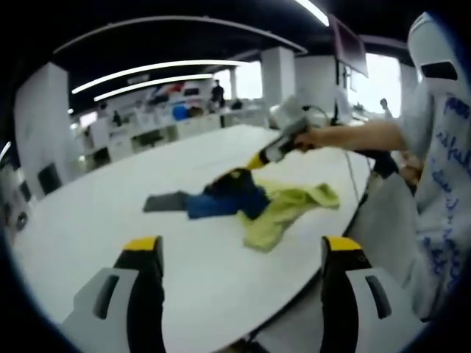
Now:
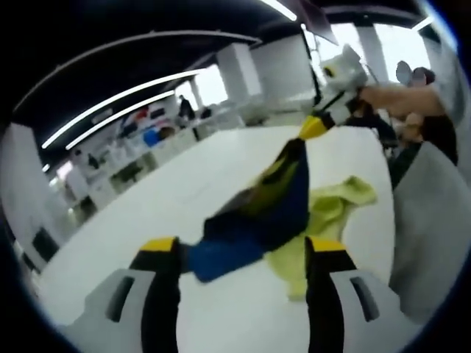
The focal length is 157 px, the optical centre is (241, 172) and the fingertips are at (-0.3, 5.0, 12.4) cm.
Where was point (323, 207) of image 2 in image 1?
[291, 194]
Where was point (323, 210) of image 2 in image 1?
[289, 196]
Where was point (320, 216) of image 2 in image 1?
[285, 198]
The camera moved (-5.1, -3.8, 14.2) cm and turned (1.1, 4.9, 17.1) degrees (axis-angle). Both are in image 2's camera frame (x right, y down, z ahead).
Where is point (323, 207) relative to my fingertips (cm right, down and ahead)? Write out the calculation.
Same point in image 1: (291, 194)
Lens distortion: too large to triangulate
Depth ~ 28.4 cm
Right of the camera ~ 16.8 cm
Down from the camera ~ 7.0 cm
From the fingertips = (right, down, depth) - fingertips = (16.8, 7.0, 28.4) - (-0.3, 5.0, 12.4) = (17.1, 2.0, 16.0) cm
If I closed now, would that point be between the fingertips? no
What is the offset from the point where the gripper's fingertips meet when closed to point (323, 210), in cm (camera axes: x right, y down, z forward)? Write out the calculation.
Same point in image 1: (289, 196)
Lens distortion: too large to triangulate
Depth ~ 28.0 cm
Right of the camera ~ 16.6 cm
Down from the camera ~ 7.7 cm
From the fingertips = (right, down, depth) - fingertips = (16.6, 7.7, 28.0) - (-0.3, 5.0, 12.4) = (16.9, 2.7, 15.6) cm
If I closed now, would that point be between the fingertips? no
